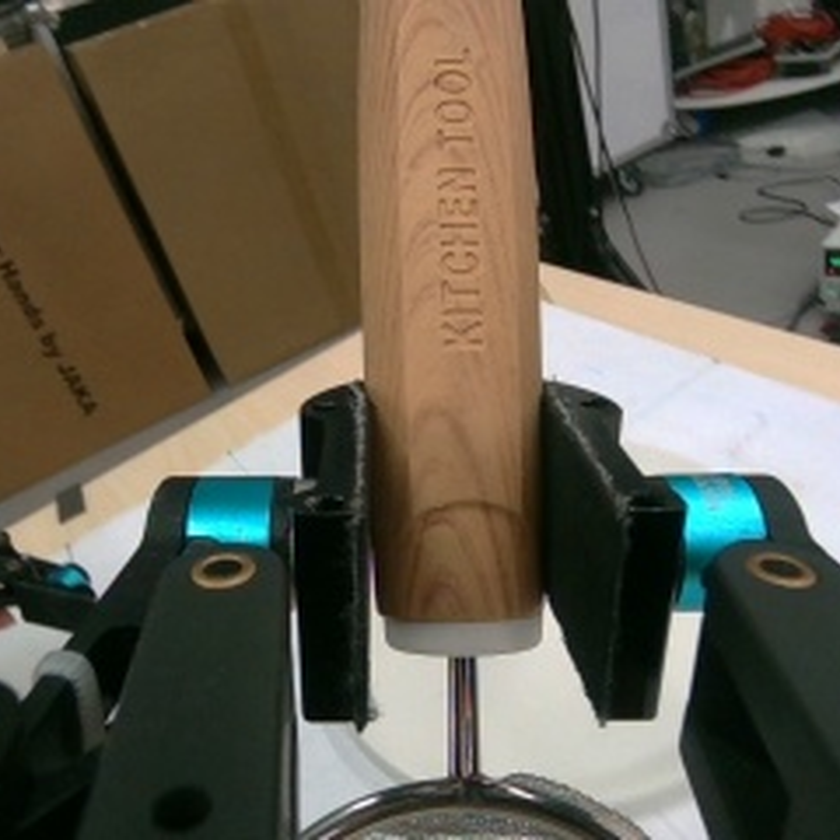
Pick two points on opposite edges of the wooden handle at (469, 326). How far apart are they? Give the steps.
Actual span ≈ 2.4 cm
Edges: (366, 327), (537, 326)
Span in pixels = √((537 - 366)² + (327 - 326)²) = 171 px
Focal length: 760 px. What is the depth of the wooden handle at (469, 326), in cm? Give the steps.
Depth = focal length · actual span / span in pixels = 760 · 2.4 / 171 = 10.7 cm
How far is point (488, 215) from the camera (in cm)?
10.7
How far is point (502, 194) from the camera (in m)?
0.108
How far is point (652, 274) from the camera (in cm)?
198.6
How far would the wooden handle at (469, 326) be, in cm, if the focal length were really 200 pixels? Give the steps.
Depth = focal length · actual span / span in pixels = 200 · 2.4 / 171 = 2.8 cm
